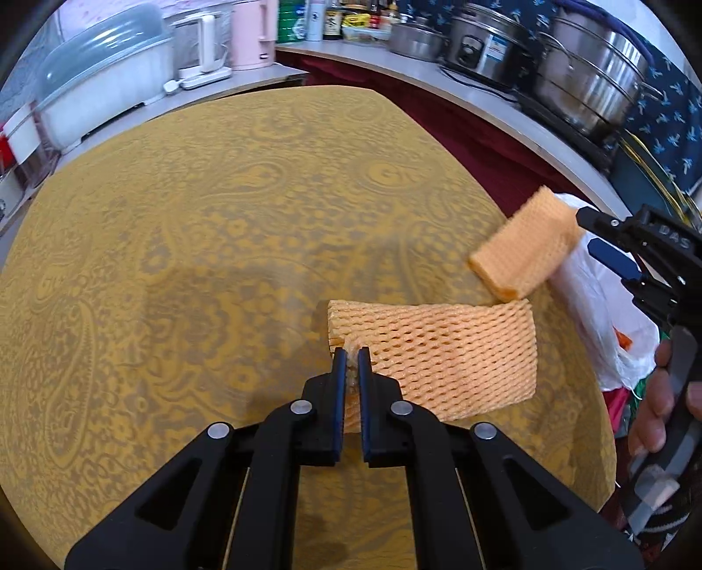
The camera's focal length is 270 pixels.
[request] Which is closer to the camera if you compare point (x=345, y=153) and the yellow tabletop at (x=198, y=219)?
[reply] The yellow tabletop at (x=198, y=219) is the nearer one.
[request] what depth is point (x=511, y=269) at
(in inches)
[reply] Estimated at 6.9 in.
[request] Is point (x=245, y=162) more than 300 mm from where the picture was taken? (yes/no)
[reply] No.
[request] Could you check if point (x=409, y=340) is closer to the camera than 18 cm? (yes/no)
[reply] Yes.
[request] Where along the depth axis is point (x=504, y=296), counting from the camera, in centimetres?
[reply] Looks like 17.2 cm.
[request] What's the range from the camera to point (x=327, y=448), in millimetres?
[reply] 60 mm from the camera.
